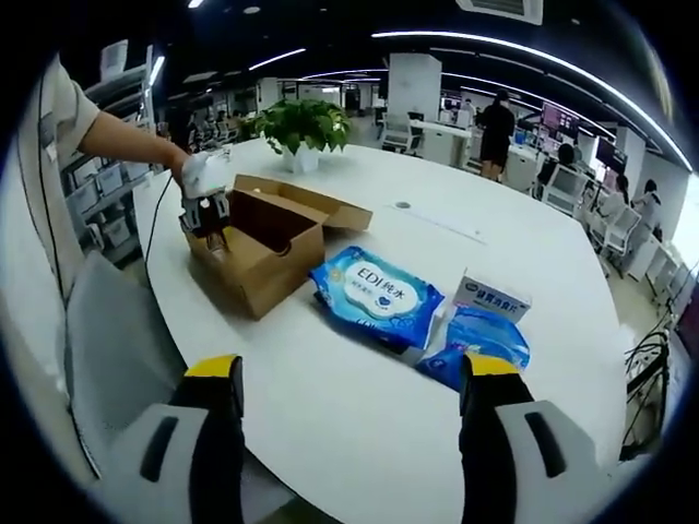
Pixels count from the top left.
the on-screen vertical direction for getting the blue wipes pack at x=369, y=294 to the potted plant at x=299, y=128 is up
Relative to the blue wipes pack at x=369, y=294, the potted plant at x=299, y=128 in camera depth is farther.
